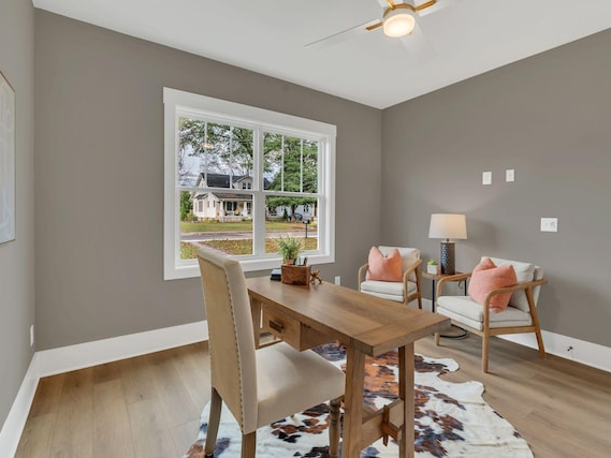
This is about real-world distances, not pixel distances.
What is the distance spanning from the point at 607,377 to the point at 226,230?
3.57 metres

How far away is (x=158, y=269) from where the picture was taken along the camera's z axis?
3016 mm

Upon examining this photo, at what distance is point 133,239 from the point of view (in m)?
2.90

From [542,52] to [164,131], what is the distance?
3571 mm

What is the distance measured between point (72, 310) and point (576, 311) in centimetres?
425

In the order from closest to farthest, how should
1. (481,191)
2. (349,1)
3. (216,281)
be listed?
1. (216,281)
2. (349,1)
3. (481,191)

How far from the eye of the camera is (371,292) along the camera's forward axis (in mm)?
3668

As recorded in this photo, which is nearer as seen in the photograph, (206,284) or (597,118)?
(206,284)

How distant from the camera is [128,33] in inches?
111

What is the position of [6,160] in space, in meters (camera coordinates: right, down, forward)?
(-1.51, -0.35, 1.69)

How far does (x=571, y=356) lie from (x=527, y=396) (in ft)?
3.27

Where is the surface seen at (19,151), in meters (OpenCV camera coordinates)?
(-1.77, -0.48, 2.07)

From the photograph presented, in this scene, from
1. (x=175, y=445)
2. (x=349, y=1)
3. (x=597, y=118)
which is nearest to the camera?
(x=175, y=445)

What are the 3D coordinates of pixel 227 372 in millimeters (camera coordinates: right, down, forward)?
(-333, 613, 1405)

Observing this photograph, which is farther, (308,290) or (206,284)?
(308,290)

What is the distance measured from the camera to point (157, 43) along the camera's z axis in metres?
2.96

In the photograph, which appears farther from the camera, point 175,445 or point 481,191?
point 481,191

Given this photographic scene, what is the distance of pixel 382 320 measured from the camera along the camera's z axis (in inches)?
53.9

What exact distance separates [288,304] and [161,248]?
192 centimetres

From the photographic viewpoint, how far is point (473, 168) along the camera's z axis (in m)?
3.62

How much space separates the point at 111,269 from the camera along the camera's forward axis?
2.80 meters

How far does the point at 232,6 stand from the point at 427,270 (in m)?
3.04

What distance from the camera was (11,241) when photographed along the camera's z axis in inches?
70.7
